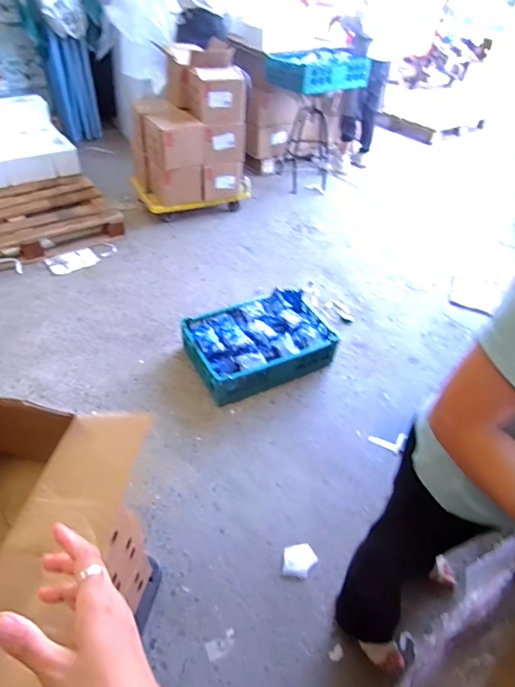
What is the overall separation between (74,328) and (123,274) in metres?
0.437

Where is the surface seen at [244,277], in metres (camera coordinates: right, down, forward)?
(-0.069, -0.358, 2.313)

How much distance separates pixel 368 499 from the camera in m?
1.438

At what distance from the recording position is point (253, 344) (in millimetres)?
1753

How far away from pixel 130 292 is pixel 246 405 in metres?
0.902

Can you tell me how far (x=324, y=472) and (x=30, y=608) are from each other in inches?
47.96

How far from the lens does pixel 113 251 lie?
235.2 centimetres

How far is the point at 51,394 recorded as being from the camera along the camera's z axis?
1.678m

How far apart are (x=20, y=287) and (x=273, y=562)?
1.690 metres

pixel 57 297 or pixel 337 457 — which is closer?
pixel 337 457

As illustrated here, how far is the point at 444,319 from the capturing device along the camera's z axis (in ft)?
6.839

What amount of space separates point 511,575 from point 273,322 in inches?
48.52

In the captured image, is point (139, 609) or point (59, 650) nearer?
point (59, 650)

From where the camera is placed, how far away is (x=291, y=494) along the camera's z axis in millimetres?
1464

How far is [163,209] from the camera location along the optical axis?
2.474 m

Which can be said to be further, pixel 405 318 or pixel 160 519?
pixel 405 318

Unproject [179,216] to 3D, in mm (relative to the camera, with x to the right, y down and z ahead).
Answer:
(-471, -771, 2586)

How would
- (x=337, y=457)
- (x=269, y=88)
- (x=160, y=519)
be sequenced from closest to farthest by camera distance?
(x=160, y=519)
(x=337, y=457)
(x=269, y=88)

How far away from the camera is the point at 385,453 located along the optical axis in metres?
1.556

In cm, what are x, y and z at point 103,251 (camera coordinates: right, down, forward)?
(-83.8, -50.4, 233.4)

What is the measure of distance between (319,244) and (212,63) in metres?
1.108

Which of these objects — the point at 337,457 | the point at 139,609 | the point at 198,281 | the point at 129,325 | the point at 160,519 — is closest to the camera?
the point at 139,609

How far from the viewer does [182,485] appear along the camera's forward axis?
1460 millimetres
